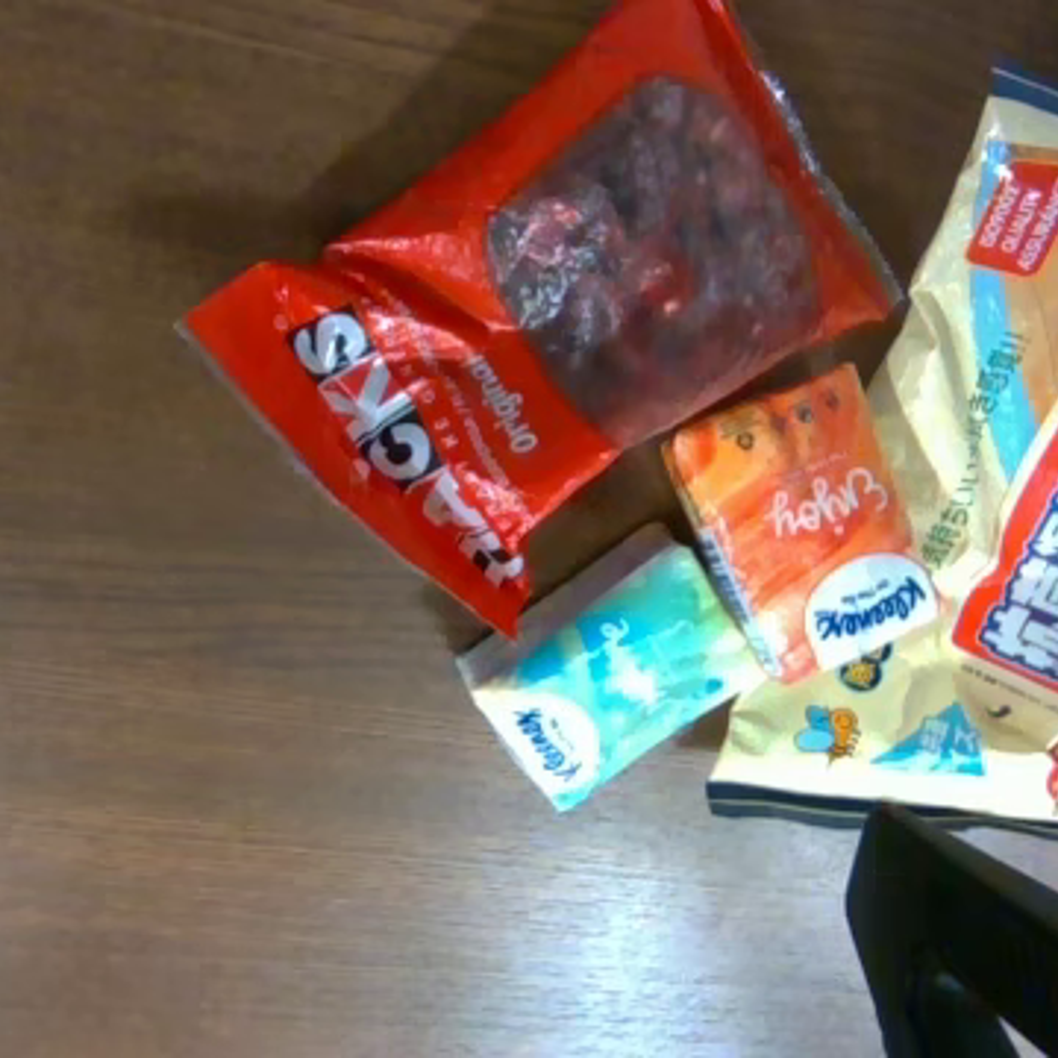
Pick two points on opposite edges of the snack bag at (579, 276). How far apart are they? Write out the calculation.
True size: about 14.8 cm
Edges: (331, 489), (780, 105)
Apparent size = sqrt((780 - 331)^2 + (489 - 105)^2) = 591 px
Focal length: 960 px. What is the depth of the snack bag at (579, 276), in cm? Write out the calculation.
Depth = focal length * true size / apparent size = 960 * 14.8 / 591 = 24.0 cm
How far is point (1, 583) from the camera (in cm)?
27.2
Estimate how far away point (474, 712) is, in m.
0.301
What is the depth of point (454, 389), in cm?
24.3
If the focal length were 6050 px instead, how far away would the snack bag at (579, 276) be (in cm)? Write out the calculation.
Depth = focal length * true size / apparent size = 6050 * 14.8 / 591 = 151.5 cm
